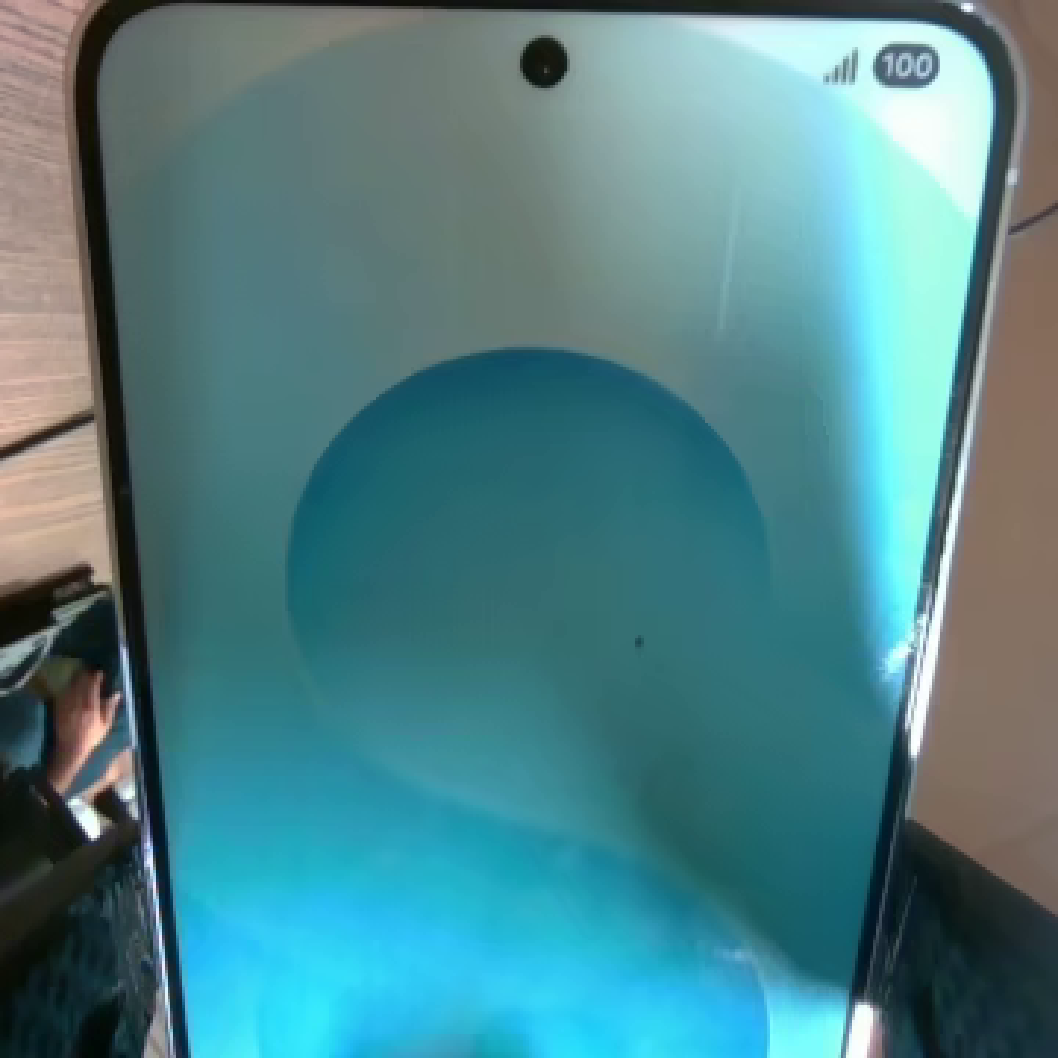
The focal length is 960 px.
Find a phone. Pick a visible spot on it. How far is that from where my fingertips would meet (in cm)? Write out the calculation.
Where the fingertips would meet: pixel (509, 869), depth ≈ 9.5 cm
Phone: pixel (539, 265), depth ≈ 7.5 cm
Forward = object depth − fingertip depth = 7.5 − 9.5 = -2.0 cm
Right of the fingertips ≈ 0.3 cm
Down from the fingertips ≈ -5.5 cm
Straight-line distance = √(forward² + right² + down²) = √((-2.0)² + 0.3² + (-5.5)²) = 5.9 cm
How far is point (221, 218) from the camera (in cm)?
7.5
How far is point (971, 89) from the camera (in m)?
0.070
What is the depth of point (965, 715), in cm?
84.2
